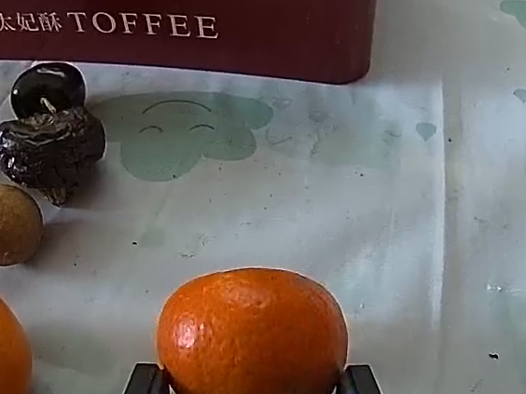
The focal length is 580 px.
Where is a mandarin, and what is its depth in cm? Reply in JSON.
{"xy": [252, 339], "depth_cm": 10.5}
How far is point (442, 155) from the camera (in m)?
0.185
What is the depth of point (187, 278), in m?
0.163
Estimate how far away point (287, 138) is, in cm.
19.3
